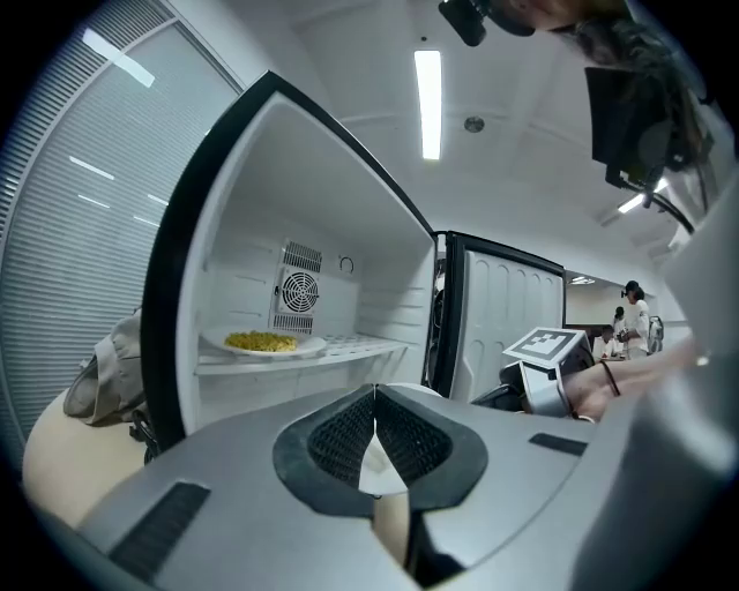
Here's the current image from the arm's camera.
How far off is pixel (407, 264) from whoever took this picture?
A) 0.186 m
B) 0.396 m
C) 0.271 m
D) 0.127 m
B
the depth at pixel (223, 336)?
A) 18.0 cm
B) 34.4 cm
A
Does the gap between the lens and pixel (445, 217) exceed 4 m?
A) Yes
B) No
B
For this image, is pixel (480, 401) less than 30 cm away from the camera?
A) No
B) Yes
B
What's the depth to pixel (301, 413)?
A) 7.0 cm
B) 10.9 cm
A
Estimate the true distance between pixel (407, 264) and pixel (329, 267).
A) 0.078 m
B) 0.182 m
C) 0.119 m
B
